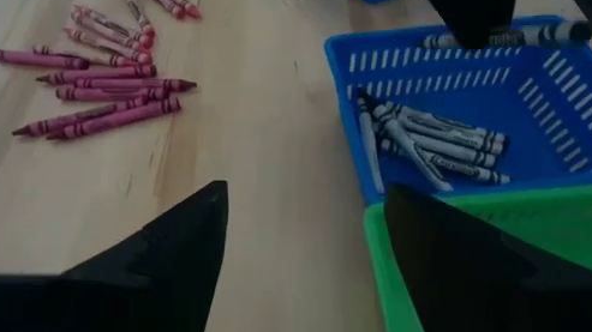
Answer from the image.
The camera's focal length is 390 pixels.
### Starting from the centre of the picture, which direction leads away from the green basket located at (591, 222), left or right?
left

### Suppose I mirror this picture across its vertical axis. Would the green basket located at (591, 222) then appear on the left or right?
left

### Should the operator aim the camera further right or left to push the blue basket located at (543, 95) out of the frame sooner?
left

